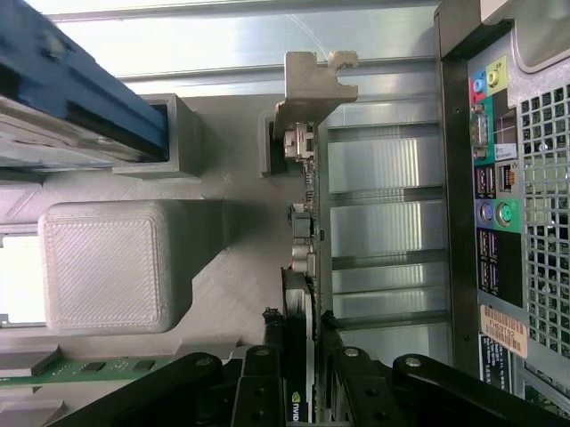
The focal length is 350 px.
**Question:** How far does the camera sit from pixel (566, 351)?
A. 8.3 cm
B. 14.5 cm
C. 25.4 cm
**Answer:** B.

**Question:** For this image, determine the depth of pixel (166, 53).
A. 21.3 cm
B. 43.5 cm
C. 181.3 cm
D. 88.8 cm
**Answer:** A.

**Question:** Is pixel (545, 296) nearer the camera than pixel (259, 192) is?
A. No
B. Yes
**Answer:** B.

**Question:** Guess how far pixel (69, 114) is from the lens.
A. 4.8 cm
B. 9.7 cm
C. 19.4 cm
D. 2.4 cm
**Answer:** B.

**Question:** Where along the depth axis is pixel (371, 266), counting from the camera?
A. 14.8 cm
B. 33.4 cm
C. 22.3 cm
D. 50.1 cm
**Answer:** C.

**Question:** Depth of pixel (101, 116) from the viewer?
A. 3.0 cm
B. 11.4 cm
C. 5.8 cm
D. 22.4 cm
**Answer:** B.

